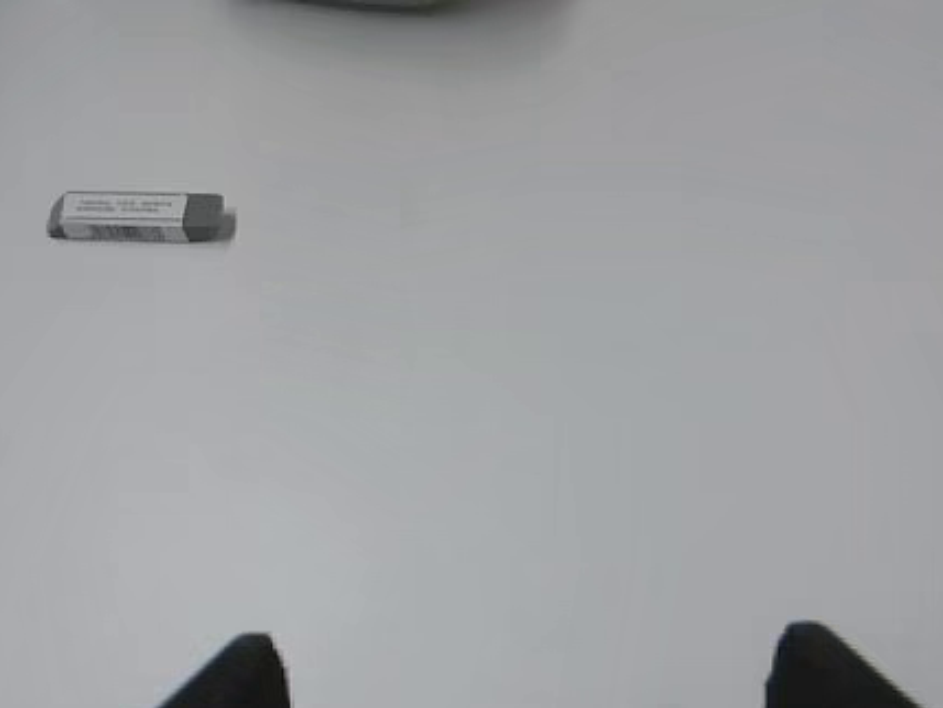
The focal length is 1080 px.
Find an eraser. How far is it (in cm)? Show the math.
Position in the image: (141, 216)
Endpoints: (49, 217), (234, 217)
Size in the image = 234 - 49 = 185 px
True size ≈ 6.4 cm
Distance = focal length · true size / size in the image = 1080 · 6.4 / 185 = 37.4 cm
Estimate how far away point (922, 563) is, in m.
0.340
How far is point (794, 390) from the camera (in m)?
0.368
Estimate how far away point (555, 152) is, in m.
0.414
